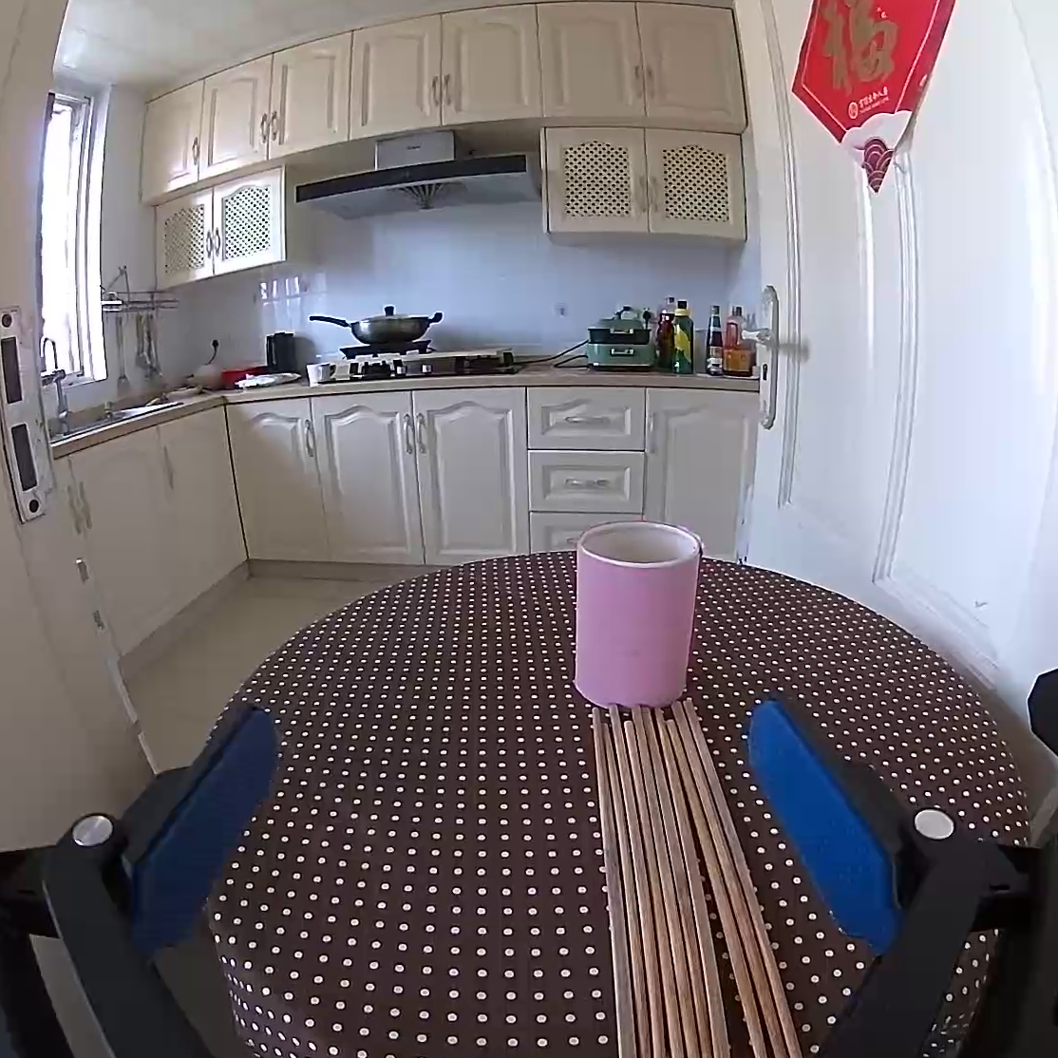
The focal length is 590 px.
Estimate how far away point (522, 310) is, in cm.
216.7
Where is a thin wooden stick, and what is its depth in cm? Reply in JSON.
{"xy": [614, 864], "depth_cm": 25.7}
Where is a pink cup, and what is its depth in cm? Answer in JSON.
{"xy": [635, 573], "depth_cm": 33.9}
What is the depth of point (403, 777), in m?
0.33
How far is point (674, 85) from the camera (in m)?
1.49
